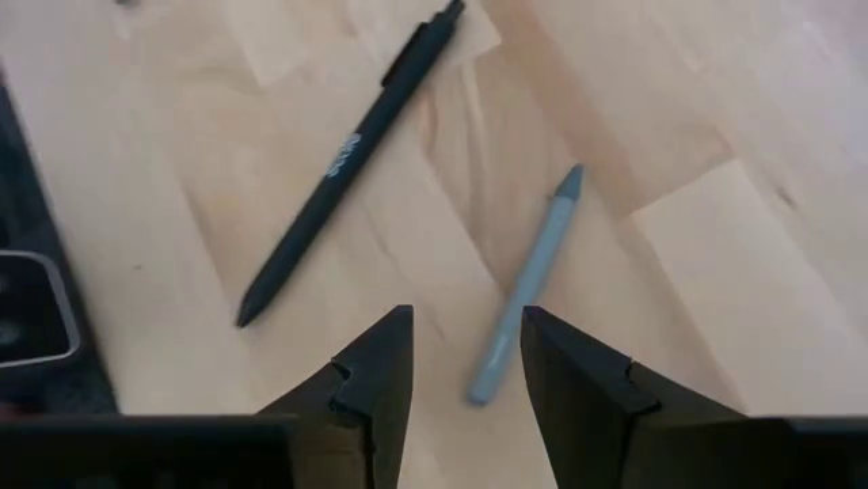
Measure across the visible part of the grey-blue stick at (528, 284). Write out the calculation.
Real span ≈ 8.8 cm
Opposite edges: (476, 404), (581, 166)
Apparent span = √((581 − 476)² + (404 − 166)²) = 260 px
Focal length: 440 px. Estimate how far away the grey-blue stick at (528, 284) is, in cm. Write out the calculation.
Distance from the camera = focal length × real span ÷ apparent span = 440 × 8.8 ÷ 260 = 14.9 cm
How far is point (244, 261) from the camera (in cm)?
16.7
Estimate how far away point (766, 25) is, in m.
0.15
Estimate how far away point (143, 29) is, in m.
0.19
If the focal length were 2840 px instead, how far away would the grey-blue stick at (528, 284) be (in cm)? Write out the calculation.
Distance from the camera = focal length × real span ÷ apparent span = 2840 × 8.8 ÷ 260 = 96.1 cm
